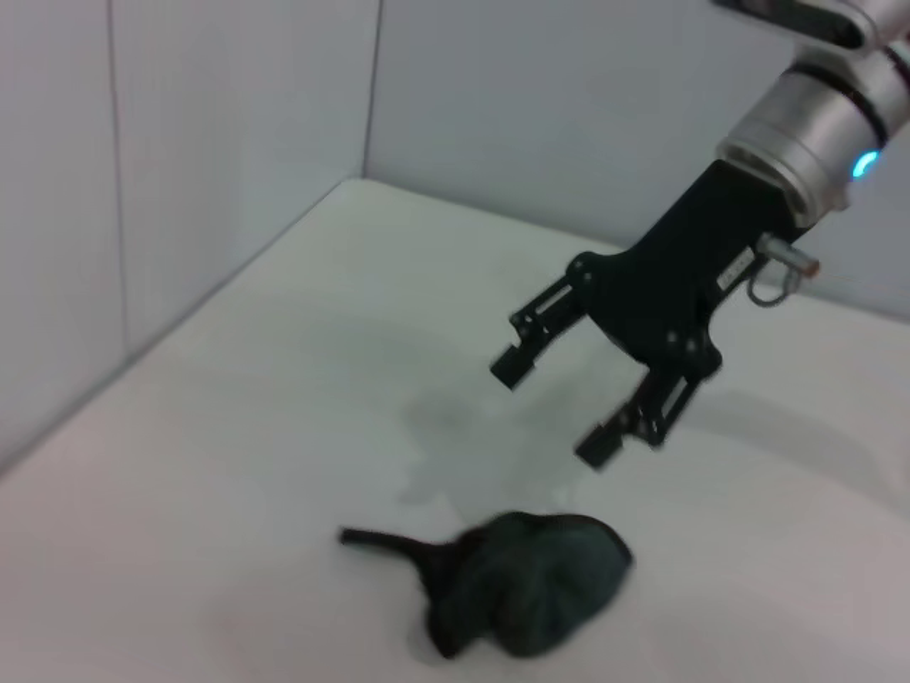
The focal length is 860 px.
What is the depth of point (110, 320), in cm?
54.2
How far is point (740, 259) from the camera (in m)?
0.43
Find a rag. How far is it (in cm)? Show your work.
Pixel: (526, 584)
Edges: (483, 524), (495, 643)
Apparent size = √((495 - 483)² + (643 - 524)²) = 120 px
Physical size ≈ 6.2 cm
Depth = focal length × physical size / apparent size = 860 × 6.2 / 120 = 44.4 cm
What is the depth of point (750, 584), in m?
0.50
